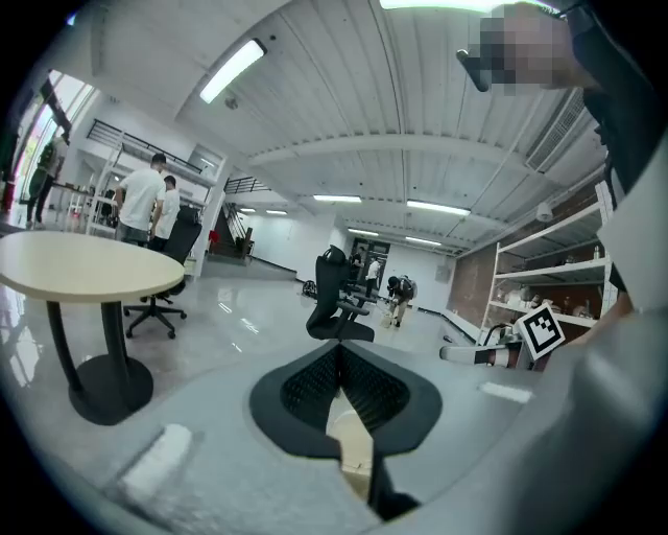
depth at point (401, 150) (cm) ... 196
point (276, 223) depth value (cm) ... 558
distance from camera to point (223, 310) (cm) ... 177
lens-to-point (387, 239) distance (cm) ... 540
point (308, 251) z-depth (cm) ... 521
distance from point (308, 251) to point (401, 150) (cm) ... 398
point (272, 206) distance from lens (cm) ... 532
